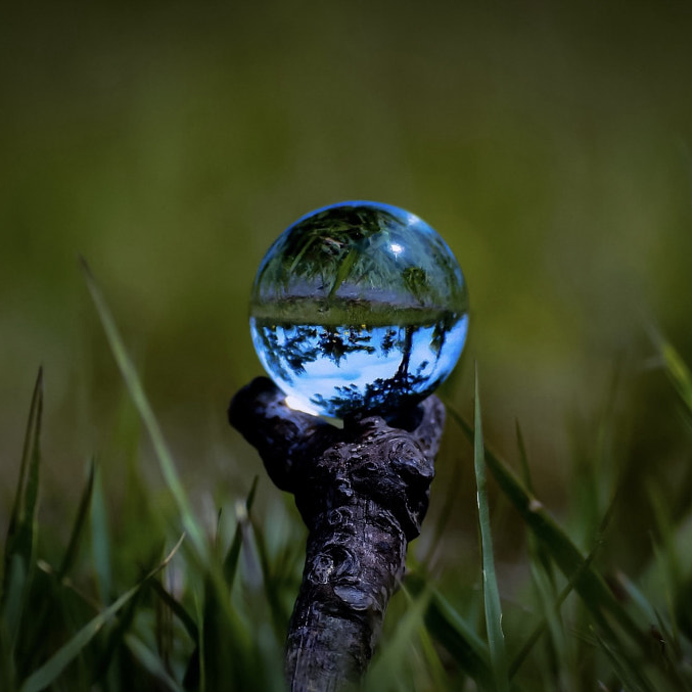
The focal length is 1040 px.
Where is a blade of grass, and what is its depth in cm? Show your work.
Position in the image: (174, 480)
Edges: (80, 258), (243, 653)
Size in the image = sqrt((243 - 80)^2 + (653 - 258)^2) = 427 px
Real size: about 11.6 cm
Distance = focal length * real size / size in the image = 1040 * 11.6 / 427 = 28.3 cm
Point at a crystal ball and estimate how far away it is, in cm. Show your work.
Position in the image: (358, 311)
Edges: (268, 372), (448, 248)
Size in the image = sqrt((448 - 268)^2 + (372 - 248)^2) = 219 px
Real size: about 5.1 cm
Distance = focal length * real size / size in the image = 1040 * 5.1 / 219 = 24.2 cm
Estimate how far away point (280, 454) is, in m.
0.25
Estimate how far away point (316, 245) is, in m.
0.24
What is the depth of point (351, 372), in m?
0.24
